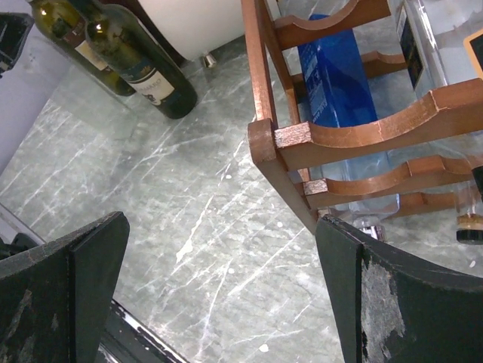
Operator: Suppose a light puff of air blows the dark-capped bottle @ <122, 43> slightly toward the camera's left. Do the dark-capped bottle @ <122, 43> and the blue bottle @ <339, 98> end up closer together or further apart?
Robot: Further apart.
Operator: If some code reports x(the blue bottle @ <339, 98>) < x(the dark-capped bottle @ <122, 43>) for this photo, which way across the image, left or right, does its x-axis run?
Robot: Left.
Operator: A caption banner slides in from one edge of the photo. From which edge, bottom or top, must it come to cover the blue bottle @ <339, 98> before the dark-capped bottle @ <122, 43>?
Robot: Bottom.
